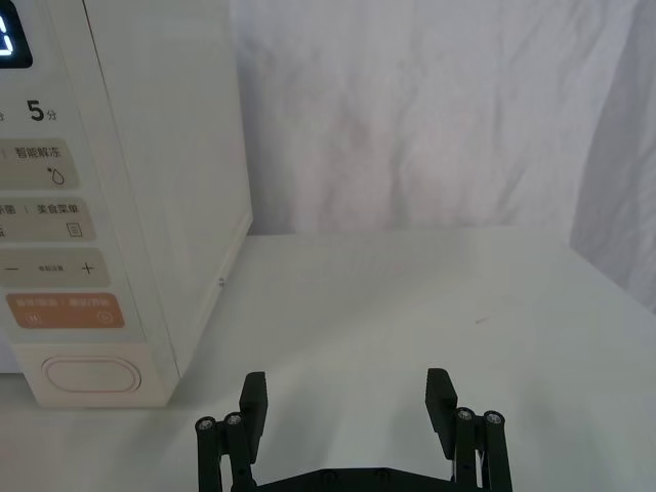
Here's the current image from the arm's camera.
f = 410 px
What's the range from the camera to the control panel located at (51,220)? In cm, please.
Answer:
19 centimetres
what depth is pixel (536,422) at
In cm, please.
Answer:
25 centimetres
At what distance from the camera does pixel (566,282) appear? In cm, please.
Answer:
39 centimetres
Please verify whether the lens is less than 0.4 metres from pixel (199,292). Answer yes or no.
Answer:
Yes
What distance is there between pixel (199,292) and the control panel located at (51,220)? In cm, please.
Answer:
13 centimetres
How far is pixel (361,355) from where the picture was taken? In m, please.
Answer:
0.31 metres
